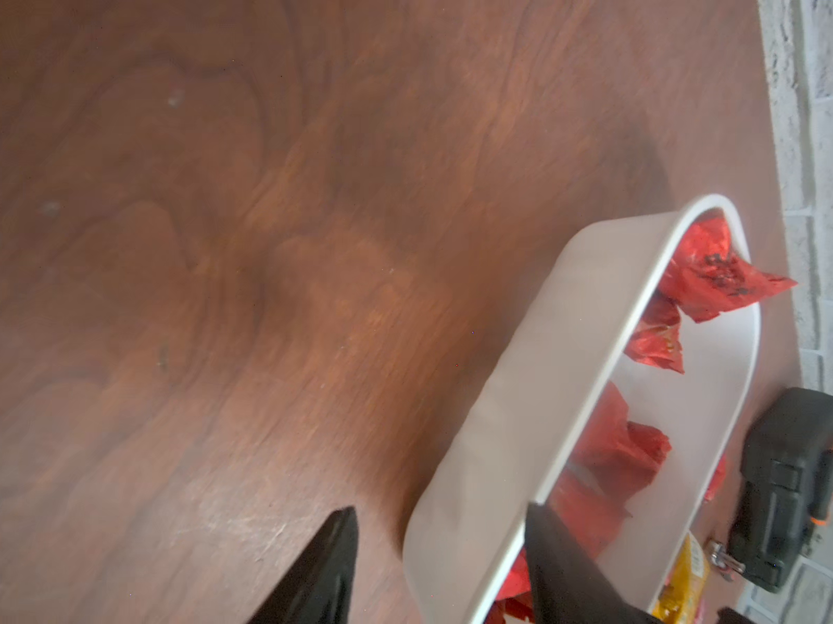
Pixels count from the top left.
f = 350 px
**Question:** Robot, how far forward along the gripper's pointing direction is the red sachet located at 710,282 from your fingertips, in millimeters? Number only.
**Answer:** 134

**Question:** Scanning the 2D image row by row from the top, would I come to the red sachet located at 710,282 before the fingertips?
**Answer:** yes

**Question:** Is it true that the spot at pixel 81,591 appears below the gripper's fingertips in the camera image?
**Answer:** yes

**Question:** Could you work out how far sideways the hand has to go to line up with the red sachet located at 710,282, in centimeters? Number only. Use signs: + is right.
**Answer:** 15.9

